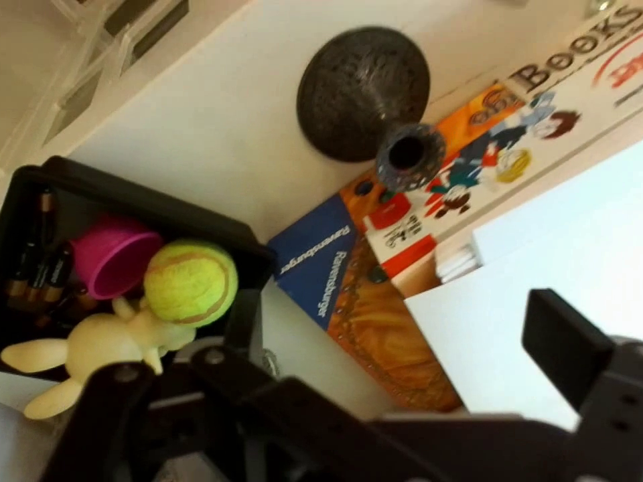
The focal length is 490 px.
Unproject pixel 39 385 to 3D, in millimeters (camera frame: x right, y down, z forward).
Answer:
(-251, 129, 428)

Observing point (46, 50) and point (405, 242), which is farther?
point (46, 50)

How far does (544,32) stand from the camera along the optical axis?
34.3 cm

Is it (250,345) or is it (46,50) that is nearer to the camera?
(250,345)

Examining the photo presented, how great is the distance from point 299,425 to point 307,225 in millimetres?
295

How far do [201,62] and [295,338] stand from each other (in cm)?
27.2

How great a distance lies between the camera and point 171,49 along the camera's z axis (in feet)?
1.03

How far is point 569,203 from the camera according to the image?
0.898 ft

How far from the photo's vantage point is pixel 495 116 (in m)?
0.34

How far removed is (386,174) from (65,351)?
26.1cm

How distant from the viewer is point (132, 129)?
1.033ft

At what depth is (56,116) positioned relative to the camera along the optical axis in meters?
0.59

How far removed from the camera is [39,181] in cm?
26.9

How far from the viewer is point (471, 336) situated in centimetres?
32.6

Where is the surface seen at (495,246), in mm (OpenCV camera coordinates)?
(99, 3, 283)

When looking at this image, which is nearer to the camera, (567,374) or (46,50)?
(567,374)

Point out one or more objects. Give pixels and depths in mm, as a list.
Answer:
- dark candlestick (364, 94): 319 mm
- pink cup (116, 257): 329 mm
- yellow-green tennis ball (190, 282): 315 mm
- black tub (160, 207): 308 mm
- pale bunny-shaped toy (103, 345): 352 mm

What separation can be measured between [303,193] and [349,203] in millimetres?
38
